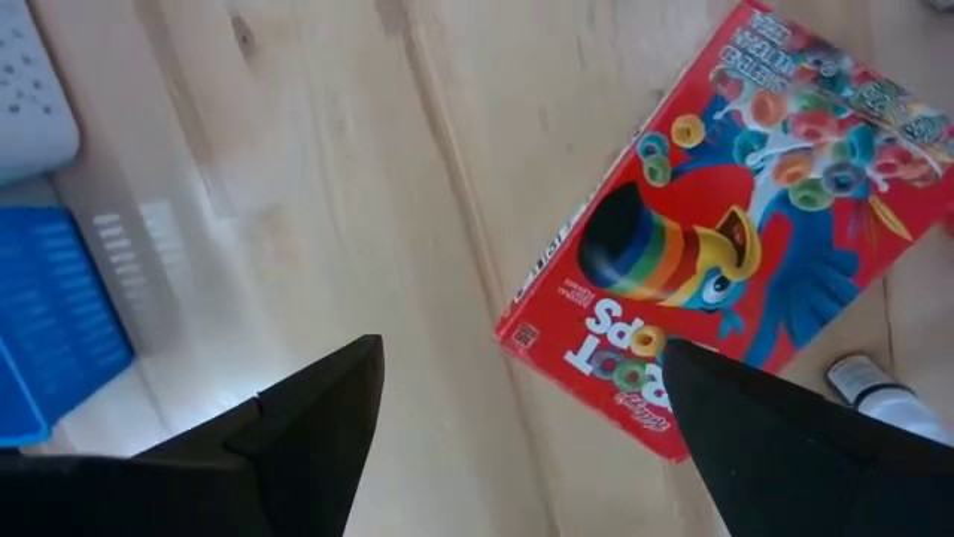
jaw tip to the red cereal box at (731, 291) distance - 0.069 metres.
